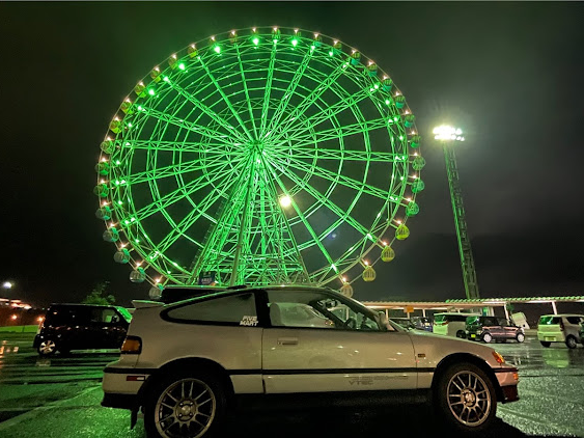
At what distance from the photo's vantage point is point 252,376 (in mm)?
3570

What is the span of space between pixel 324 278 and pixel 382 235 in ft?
12.7

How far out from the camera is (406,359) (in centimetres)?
379

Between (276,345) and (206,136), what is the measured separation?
16.5 meters

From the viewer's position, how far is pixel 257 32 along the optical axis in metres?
18.0

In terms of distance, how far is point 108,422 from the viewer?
4.15 m

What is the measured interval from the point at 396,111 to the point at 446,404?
55.6 ft

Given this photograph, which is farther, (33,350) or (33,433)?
(33,350)

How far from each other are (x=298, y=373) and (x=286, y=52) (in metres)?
17.6

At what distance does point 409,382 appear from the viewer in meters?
3.77

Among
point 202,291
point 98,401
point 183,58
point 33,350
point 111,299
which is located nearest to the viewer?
point 98,401

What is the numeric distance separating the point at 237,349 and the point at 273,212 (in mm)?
16500

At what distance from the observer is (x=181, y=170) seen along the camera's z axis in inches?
743

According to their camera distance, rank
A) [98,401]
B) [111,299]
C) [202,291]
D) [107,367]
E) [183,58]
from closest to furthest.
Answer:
1. [107,367]
2. [98,401]
3. [202,291]
4. [183,58]
5. [111,299]

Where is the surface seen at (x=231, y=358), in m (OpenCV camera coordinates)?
(-0.56, 1.31, 3.58)

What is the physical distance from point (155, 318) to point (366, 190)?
16375 mm

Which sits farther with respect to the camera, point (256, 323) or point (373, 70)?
point (373, 70)

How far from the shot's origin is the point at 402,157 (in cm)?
1862

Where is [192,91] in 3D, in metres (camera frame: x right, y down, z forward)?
(-4.90, -6.29, 19.00)

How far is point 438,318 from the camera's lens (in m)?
21.7

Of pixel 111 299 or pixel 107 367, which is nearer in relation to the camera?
pixel 107 367

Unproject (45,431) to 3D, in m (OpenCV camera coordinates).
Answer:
(-2.44, 2.11, 3.88)

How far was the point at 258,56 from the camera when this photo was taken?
18.4 m
